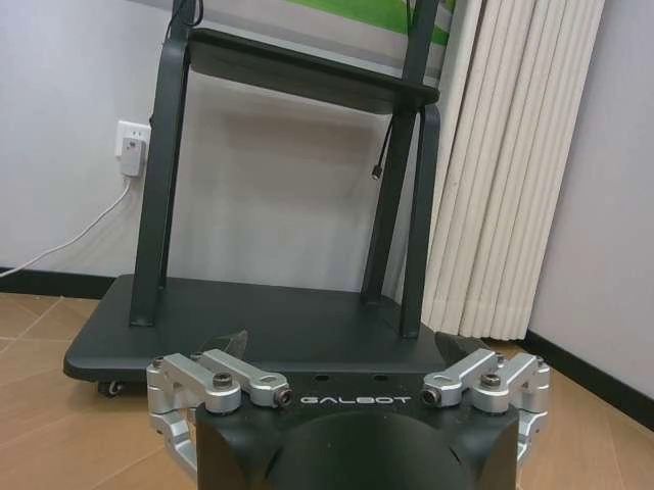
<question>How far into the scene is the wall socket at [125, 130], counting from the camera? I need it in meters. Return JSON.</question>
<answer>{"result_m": 0.913}</answer>
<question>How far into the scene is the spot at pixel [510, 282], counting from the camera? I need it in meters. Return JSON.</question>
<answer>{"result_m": 1.076}</answer>
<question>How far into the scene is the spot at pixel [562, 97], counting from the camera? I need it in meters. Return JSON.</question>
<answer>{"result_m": 1.008}</answer>
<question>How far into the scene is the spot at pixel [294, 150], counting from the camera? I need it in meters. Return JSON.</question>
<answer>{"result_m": 1.021}</answer>
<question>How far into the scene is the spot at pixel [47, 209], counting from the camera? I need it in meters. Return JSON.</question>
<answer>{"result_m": 0.916}</answer>
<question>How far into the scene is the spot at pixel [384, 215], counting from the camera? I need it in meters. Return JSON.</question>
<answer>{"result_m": 1.008}</answer>
